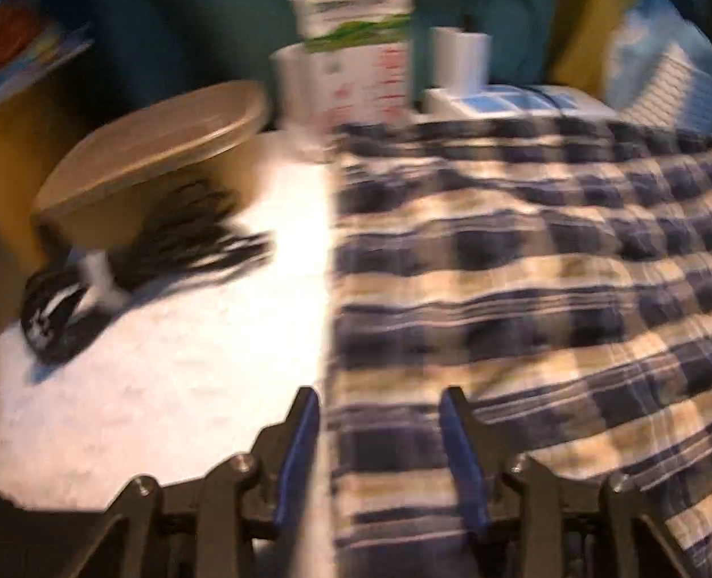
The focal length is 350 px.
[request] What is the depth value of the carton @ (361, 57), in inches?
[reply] 7.3 inches
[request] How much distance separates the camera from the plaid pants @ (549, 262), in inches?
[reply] 5.5 inches
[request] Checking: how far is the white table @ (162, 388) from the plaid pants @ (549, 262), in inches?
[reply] 7.0 inches
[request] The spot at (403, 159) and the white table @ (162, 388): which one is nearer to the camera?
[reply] the white table @ (162, 388)
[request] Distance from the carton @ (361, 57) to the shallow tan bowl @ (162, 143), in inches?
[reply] 5.8 inches
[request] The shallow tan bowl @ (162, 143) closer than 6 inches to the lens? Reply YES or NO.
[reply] NO
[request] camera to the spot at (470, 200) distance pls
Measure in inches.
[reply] 6.5 inches
